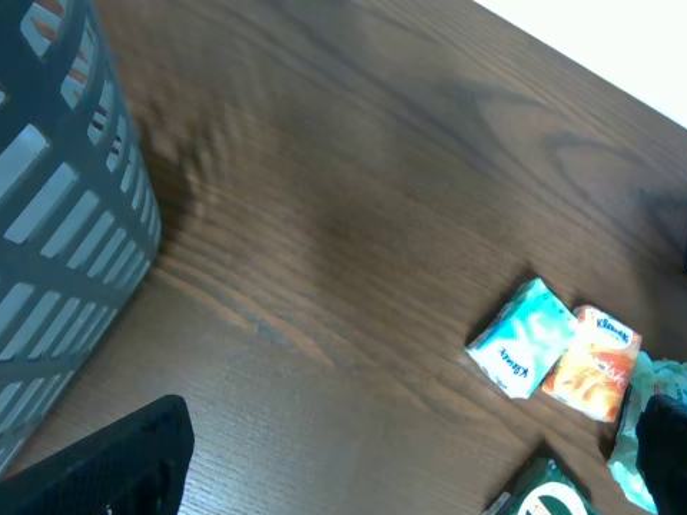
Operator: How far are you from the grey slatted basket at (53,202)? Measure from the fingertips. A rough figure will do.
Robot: 6 inches
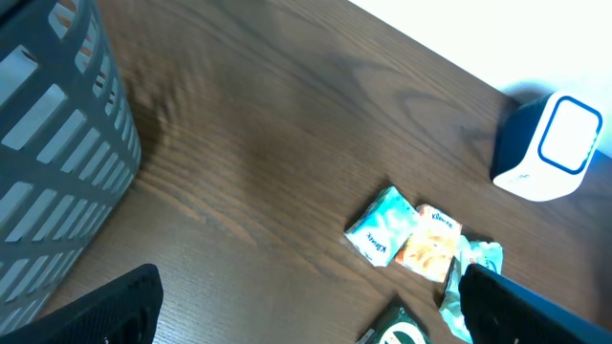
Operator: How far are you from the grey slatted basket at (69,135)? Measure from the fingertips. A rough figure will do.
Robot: 6 inches
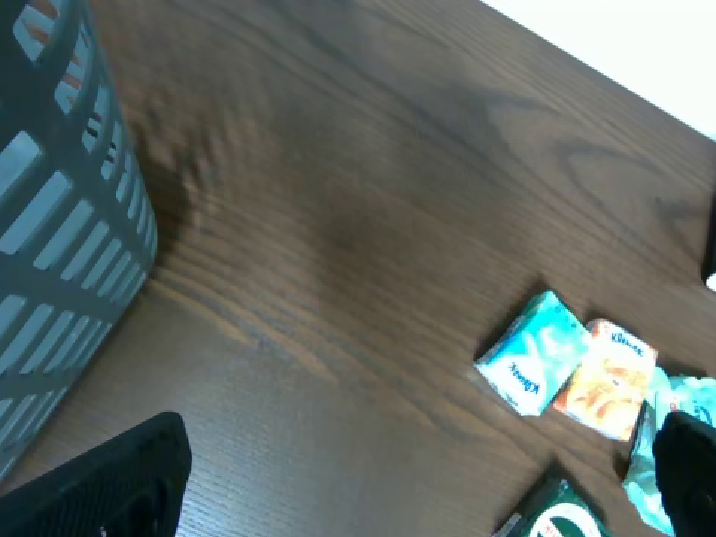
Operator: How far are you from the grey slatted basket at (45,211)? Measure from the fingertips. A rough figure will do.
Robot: 6 inches
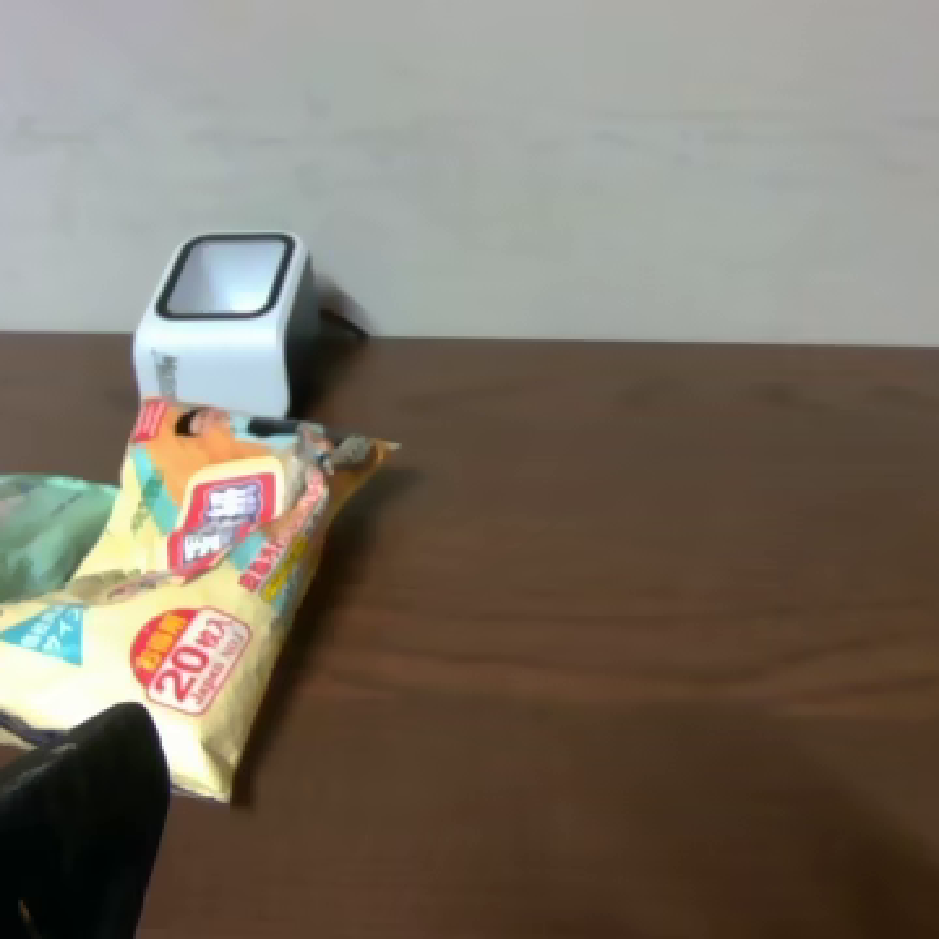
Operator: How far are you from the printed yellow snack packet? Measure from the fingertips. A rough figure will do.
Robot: 10 inches
